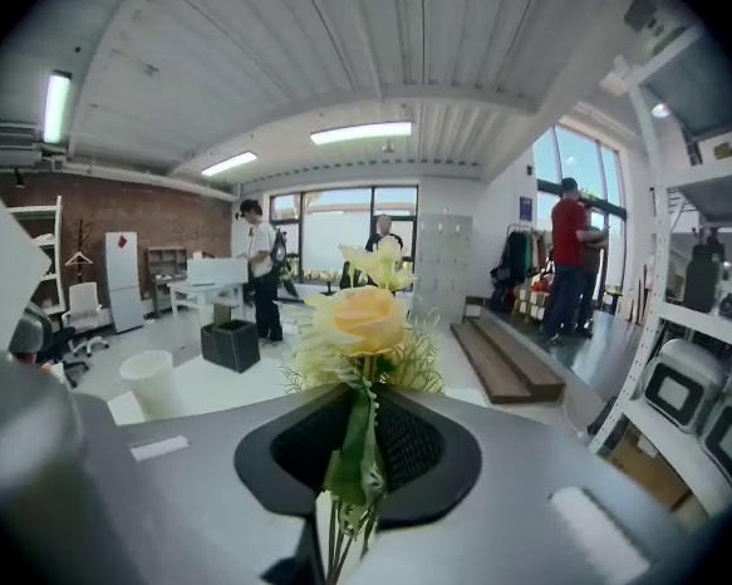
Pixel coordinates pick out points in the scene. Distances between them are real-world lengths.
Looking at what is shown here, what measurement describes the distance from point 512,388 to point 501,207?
3113mm

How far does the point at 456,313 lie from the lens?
2954 mm

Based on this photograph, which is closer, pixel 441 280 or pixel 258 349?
pixel 258 349

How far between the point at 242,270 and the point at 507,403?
2639mm

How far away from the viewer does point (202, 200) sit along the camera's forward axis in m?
3.162

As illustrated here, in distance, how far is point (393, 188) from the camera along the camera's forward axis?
138.53 inches

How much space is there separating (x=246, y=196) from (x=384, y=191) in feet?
10.959

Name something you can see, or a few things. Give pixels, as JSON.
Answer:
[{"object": "flower stems", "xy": [354, 466]}]

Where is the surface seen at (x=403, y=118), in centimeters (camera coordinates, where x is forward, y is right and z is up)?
(185.8, 48.3, 218.2)

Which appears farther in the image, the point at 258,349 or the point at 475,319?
the point at 475,319

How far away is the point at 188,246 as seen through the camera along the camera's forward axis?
10.088 feet

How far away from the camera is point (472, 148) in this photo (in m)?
2.293

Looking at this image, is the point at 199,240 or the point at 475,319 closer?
the point at 475,319

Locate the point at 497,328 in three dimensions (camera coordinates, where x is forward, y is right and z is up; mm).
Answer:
(2282, 1800, -493)

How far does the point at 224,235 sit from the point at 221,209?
0.653 meters

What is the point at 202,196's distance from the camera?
3.134 metres

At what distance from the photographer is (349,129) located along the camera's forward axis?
1.669 m

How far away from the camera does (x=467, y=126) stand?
1.807 metres
